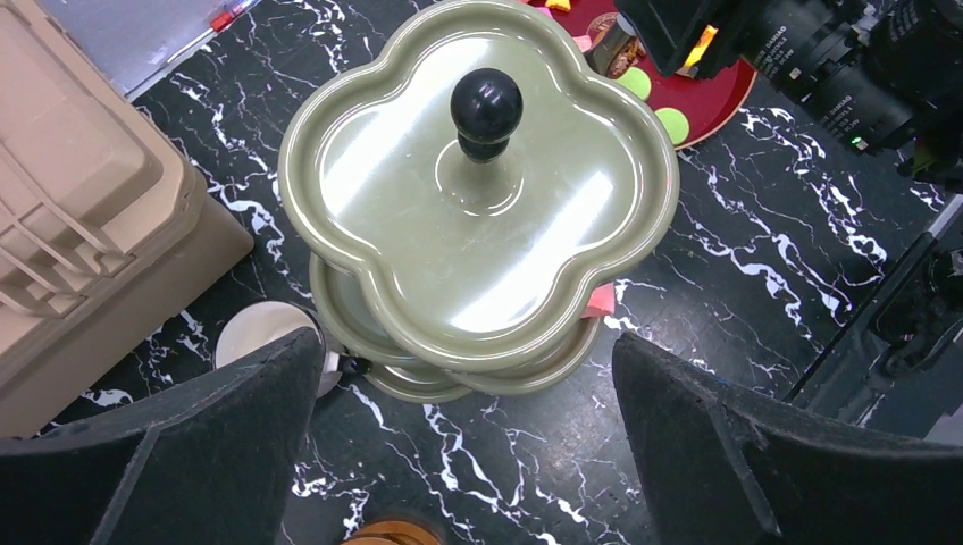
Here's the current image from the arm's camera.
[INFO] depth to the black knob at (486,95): 18.7 cm
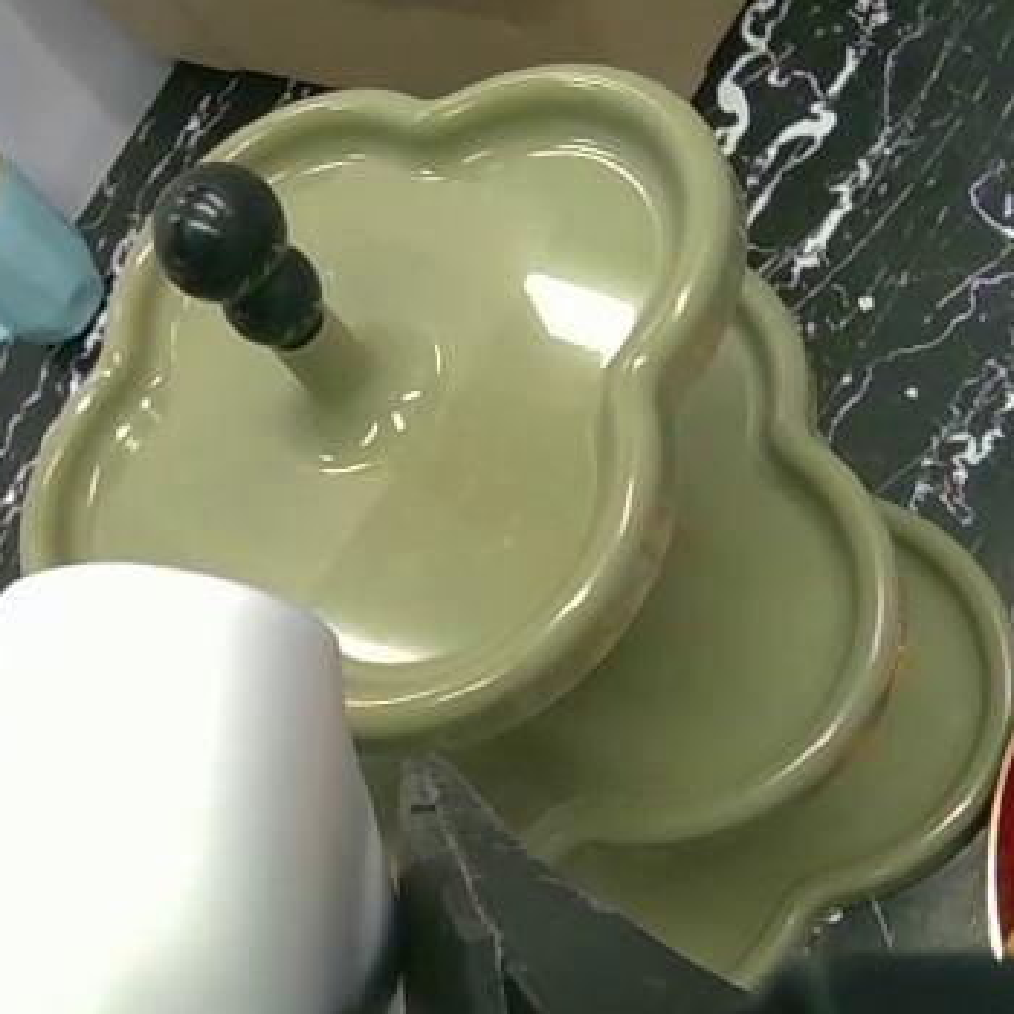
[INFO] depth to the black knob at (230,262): 26.6 cm
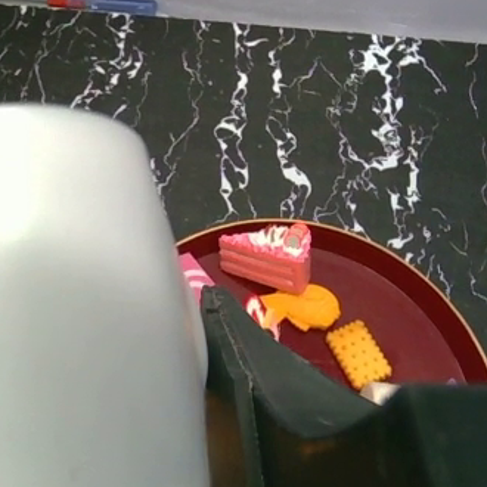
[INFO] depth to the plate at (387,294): 50.6 cm
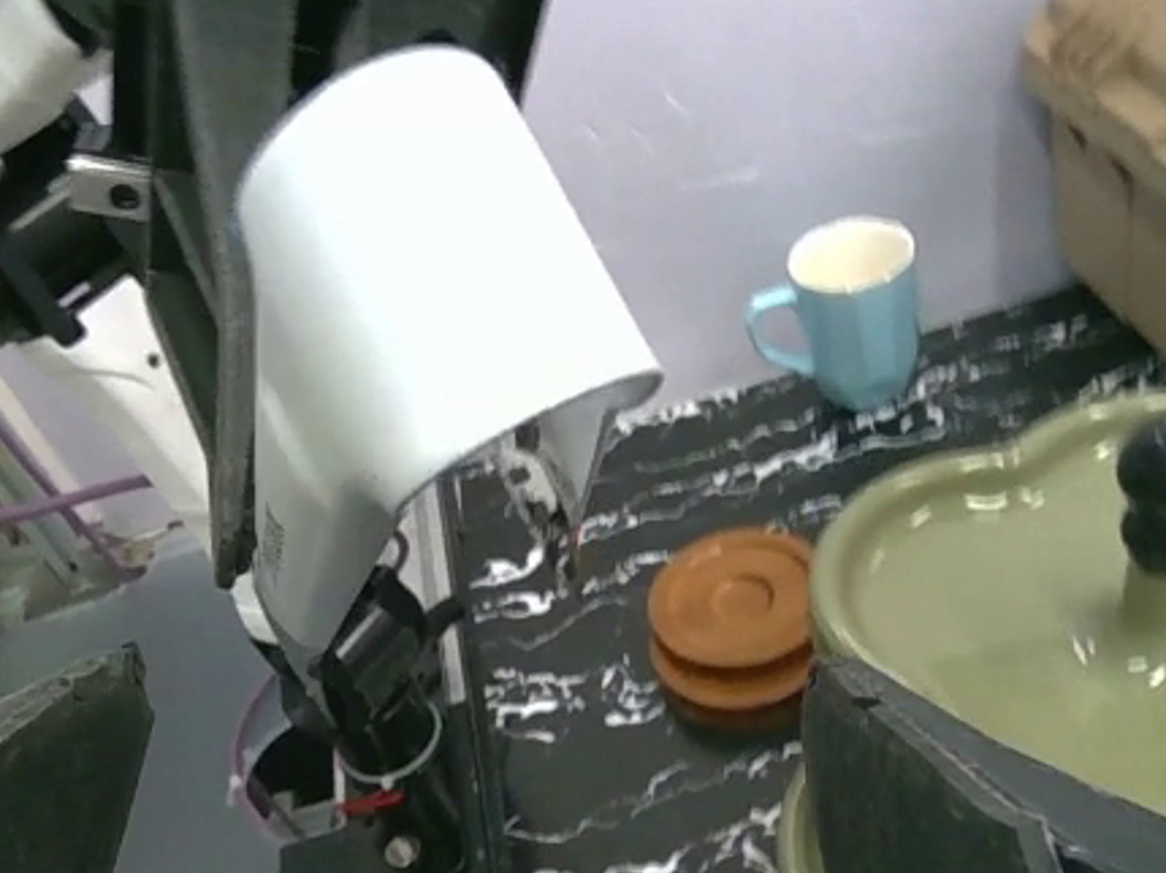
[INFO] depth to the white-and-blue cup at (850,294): 75.2 cm
